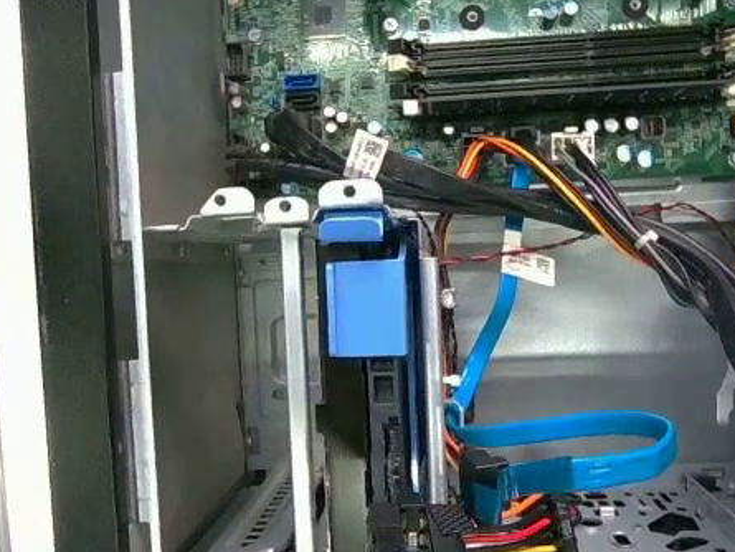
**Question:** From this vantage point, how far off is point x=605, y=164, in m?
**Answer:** Somewhere near 0.305 m.

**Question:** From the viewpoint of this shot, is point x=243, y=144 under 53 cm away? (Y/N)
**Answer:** Y

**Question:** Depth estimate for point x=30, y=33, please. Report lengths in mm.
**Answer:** Roughly 169 mm from the viewpoint.

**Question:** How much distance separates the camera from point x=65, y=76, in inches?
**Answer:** Roughly 6.6 in from the viewpoint.

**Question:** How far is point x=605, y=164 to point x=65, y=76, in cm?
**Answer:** My estimate is 23.3 cm.

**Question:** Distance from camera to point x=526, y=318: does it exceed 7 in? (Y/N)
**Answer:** Y

